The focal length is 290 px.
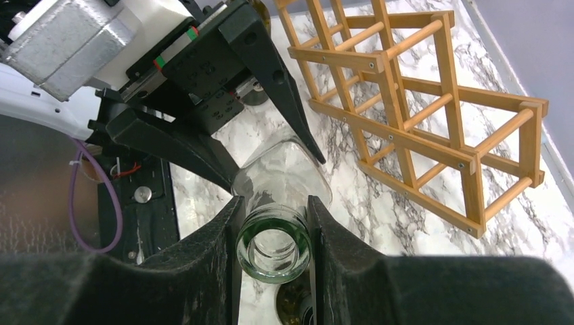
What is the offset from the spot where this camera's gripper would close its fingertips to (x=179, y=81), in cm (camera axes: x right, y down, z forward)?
(-6.0, -6.8, 2.5)

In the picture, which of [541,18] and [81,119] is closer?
[81,119]

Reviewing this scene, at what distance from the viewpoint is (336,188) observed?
534 mm

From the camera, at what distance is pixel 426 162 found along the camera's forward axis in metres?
0.56

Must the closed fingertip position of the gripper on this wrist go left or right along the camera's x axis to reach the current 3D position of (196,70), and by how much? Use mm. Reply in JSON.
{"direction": "left", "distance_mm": 49}

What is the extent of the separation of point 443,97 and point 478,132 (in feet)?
0.77

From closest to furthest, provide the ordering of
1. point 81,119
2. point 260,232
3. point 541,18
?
point 260,232 → point 81,119 → point 541,18

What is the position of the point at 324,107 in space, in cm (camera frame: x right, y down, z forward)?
(6.4, -10.1, 52.8)

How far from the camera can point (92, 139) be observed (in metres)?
0.40

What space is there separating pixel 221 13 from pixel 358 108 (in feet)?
1.18

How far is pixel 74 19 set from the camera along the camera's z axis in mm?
107

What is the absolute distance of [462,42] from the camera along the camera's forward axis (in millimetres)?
649

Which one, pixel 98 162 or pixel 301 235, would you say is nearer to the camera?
pixel 301 235

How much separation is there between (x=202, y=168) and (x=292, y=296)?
173 mm

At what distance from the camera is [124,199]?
508 millimetres

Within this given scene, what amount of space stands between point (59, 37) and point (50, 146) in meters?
0.55

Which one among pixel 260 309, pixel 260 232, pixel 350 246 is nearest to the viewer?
pixel 350 246

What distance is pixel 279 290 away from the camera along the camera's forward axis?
0.31 meters

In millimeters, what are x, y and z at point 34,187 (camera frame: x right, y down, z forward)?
(-444, 40, 509)

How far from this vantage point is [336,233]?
0.312ft

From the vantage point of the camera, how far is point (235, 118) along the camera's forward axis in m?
0.57

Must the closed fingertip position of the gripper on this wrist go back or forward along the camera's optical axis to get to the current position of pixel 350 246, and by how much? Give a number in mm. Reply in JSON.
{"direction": "back", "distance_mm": 65}

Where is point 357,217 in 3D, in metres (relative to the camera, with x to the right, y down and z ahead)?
(0.121, 0.093, 0.521)

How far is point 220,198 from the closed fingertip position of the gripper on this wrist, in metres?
0.39

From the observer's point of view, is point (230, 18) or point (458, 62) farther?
point (458, 62)

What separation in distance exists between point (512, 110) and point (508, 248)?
11.43 inches

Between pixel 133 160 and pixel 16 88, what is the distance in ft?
0.66
